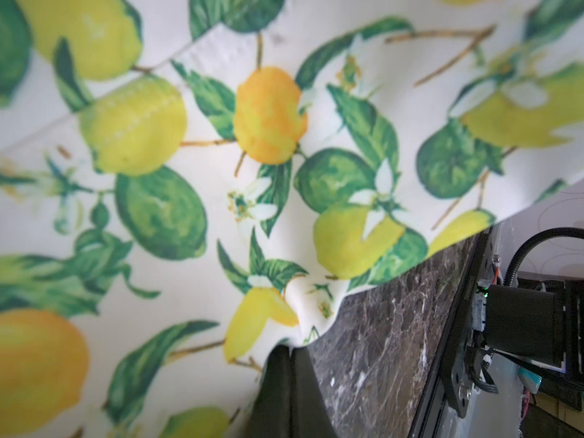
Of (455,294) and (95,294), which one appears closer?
(95,294)

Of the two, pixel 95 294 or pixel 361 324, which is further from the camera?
pixel 361 324

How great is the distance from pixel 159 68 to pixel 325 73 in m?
0.038

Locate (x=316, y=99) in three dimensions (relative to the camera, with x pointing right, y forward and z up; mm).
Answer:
(6, 63, 29)

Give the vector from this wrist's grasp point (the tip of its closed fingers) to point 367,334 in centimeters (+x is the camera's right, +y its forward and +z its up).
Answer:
(4.6, 5.0, -1.2)

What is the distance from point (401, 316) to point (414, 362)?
0.142 feet

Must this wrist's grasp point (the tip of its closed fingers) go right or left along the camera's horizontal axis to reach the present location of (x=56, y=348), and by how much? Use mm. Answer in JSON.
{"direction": "left", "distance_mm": 45}

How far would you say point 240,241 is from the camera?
0.231 feet

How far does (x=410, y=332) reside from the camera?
0.183 metres

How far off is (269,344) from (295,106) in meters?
0.063

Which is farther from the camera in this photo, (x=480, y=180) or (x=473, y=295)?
(x=473, y=295)

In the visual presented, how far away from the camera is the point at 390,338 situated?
0.531ft

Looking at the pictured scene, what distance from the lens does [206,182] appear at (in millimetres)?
63

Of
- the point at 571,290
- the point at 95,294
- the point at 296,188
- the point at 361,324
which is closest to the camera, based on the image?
the point at 95,294

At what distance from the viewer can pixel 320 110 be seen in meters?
0.064

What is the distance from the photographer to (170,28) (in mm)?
55

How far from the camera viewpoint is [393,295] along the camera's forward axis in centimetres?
16.5

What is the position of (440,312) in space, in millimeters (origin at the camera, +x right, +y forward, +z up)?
(135, 225, -79)

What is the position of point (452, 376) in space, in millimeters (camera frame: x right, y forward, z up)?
(141, 217, -129)

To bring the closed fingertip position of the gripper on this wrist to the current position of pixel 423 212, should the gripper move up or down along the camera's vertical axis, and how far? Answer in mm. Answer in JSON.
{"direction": "up", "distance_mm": 53}

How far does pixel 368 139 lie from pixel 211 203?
44 mm

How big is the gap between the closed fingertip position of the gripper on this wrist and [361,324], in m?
0.062

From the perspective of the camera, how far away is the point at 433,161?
0.062 metres

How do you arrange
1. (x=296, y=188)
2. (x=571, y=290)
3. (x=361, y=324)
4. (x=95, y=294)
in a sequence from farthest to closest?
(x=571, y=290)
(x=361, y=324)
(x=296, y=188)
(x=95, y=294)

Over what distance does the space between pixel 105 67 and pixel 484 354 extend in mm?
380

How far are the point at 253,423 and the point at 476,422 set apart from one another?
374 millimetres

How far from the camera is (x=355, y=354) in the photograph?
135 millimetres
